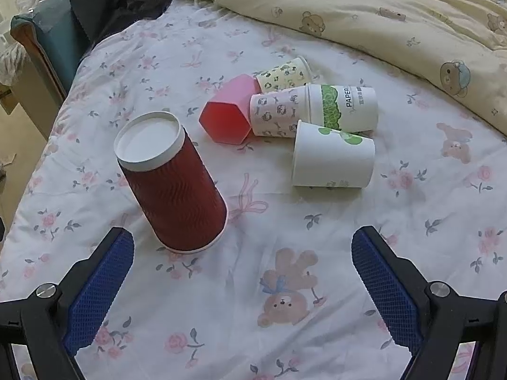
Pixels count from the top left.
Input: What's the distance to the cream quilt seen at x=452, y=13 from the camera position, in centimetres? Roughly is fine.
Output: 43 centimetres
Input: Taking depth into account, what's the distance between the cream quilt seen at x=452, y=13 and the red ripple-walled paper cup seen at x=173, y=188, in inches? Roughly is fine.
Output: 24 inches
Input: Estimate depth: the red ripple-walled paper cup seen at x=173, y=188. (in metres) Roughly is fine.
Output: 0.23 metres
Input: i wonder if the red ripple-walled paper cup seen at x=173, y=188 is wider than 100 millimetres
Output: no
